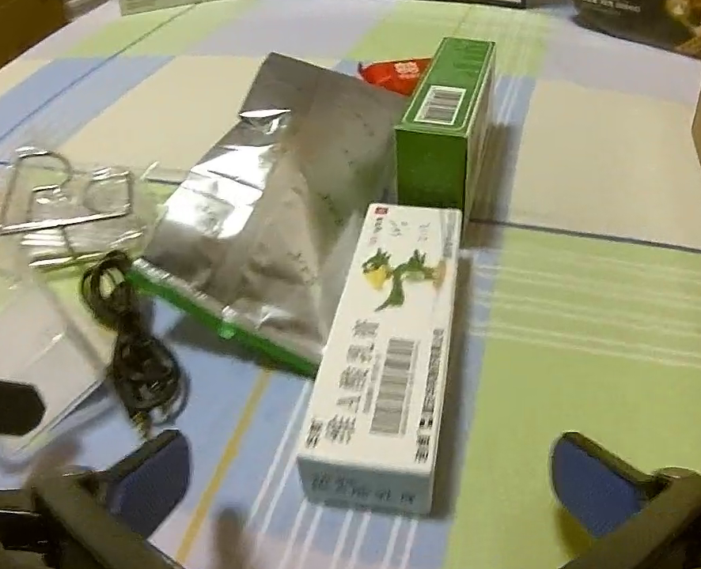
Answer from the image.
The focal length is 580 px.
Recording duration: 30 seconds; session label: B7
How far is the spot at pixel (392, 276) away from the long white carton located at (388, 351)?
Approximately 3.6 cm
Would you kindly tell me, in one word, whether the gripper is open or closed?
Open
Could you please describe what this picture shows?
A gripper is positioned over a table with a checked, pastel-coloured cloth, on which lie a long white box, a green box, a silver pouch, a coiled black cable and some clear plastic packaging.
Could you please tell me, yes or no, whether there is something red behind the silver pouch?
Yes, there is a red item behind the silver pouch.
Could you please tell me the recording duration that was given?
30 seconds
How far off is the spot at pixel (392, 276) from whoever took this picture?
Approximately 21.3 cm
